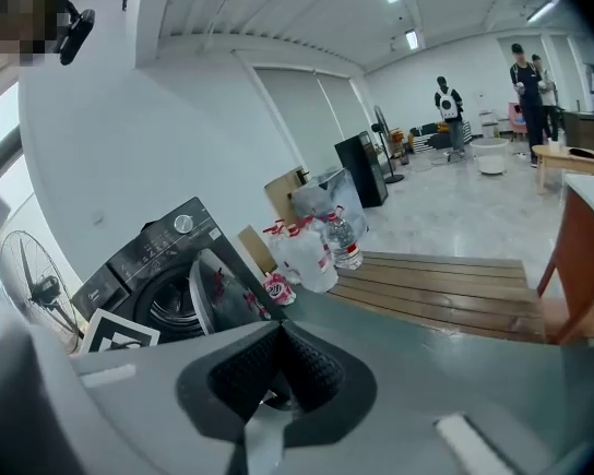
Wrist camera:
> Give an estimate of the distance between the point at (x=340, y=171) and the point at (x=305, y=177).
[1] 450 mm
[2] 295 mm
1
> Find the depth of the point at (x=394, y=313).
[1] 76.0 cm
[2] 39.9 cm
1
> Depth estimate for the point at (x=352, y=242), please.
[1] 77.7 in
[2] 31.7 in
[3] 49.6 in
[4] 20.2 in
3
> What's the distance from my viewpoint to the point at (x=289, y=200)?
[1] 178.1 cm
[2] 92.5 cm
1
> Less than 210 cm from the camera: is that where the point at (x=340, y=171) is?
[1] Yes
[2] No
1
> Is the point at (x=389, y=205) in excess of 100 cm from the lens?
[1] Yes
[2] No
1
